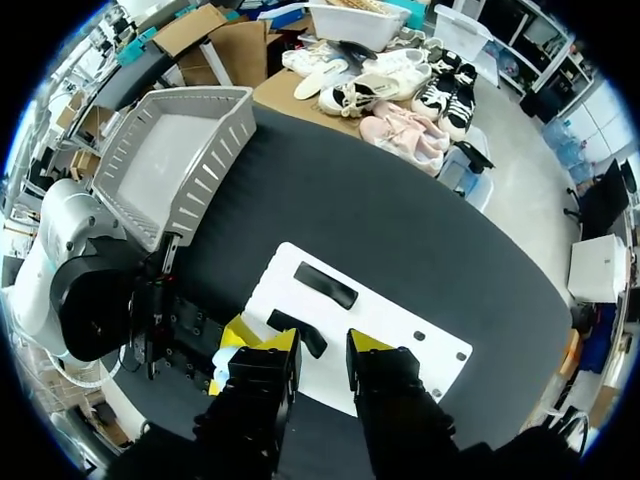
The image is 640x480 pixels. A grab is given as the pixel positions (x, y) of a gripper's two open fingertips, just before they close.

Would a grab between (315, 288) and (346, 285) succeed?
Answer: No

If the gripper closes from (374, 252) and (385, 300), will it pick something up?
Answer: No

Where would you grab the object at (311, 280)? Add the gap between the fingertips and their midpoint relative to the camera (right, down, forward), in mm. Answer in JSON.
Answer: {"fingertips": [[316, 300], [335, 267]], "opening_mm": 42, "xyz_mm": [2, 37, 231]}

